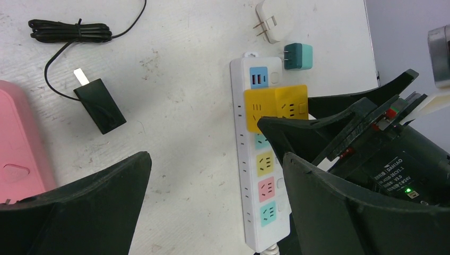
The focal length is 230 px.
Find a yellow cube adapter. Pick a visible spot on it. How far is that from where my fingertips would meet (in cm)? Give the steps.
Where the fingertips would meet: pixel (215, 156), depth ≈ 14.9 cm
Yellow cube adapter: pixel (280, 102), depth ≈ 27.1 cm
Ahead = object depth - fingertip depth = 27.1 - 14.9 = 12.2 cm
Right of the fingertips ≈ 7.2 cm
Down from the fingertips ≈ -5.0 cm
Distance = sqrt(ahead^2 + right^2 + down^2) = sqrt(12.2^2 + 7.2^2 + (-5.0)^2) = 15.0 cm
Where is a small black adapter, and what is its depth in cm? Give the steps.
Pixel: (93, 93)
Opposite edges: (76, 69), (115, 128)
Apparent size = sqrt((115 - 76)^2 + (128 - 69)^2) = 71 px
Physical size ≈ 6.7 cm
Depth = focal length * physical size / apparent size = 230 * 6.7 / 71 = 21.7 cm
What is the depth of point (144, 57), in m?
0.266
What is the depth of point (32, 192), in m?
0.192
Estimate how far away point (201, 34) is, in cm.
30.3
